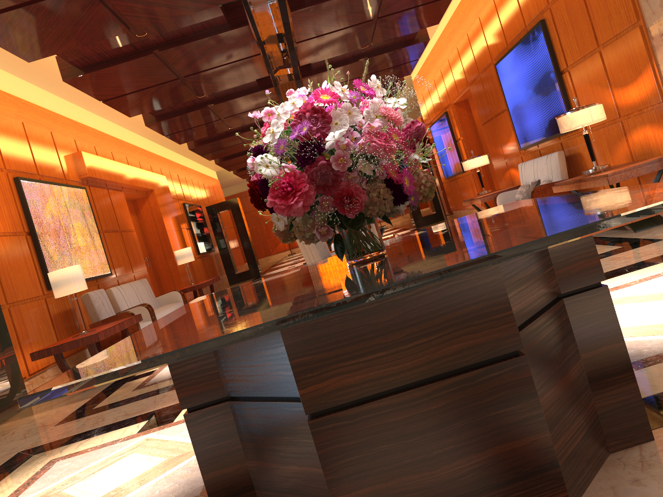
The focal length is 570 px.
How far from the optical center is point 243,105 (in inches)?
387

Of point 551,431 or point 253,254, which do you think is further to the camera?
point 253,254

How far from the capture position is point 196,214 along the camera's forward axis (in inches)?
644

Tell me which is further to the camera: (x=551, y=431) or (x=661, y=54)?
(x=661, y=54)

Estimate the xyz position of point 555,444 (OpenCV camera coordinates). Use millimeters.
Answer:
(587, 575, 1502)

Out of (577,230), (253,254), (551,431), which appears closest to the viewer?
(577,230)

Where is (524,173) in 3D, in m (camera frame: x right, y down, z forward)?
(2.92, -0.79, 8.67)

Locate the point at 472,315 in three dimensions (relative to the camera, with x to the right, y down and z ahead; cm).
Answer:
(32, 20, 130)

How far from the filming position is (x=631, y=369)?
1.71 metres

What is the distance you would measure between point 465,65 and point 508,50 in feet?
7.77

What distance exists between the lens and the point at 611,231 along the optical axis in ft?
18.8

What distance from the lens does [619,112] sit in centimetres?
623

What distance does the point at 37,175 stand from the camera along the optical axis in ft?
25.5

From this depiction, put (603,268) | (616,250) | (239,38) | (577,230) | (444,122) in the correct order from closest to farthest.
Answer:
1. (577,230)
2. (603,268)
3. (616,250)
4. (239,38)
5. (444,122)

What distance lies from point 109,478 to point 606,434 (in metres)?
2.35

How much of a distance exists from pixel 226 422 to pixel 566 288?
108 centimetres

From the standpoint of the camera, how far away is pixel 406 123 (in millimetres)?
1966

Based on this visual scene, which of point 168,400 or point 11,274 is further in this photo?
point 11,274

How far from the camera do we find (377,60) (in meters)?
9.57

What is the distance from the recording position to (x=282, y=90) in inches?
522

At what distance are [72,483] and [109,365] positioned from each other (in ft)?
7.21

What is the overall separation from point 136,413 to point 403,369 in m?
3.39

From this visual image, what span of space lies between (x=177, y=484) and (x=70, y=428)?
2.25 m
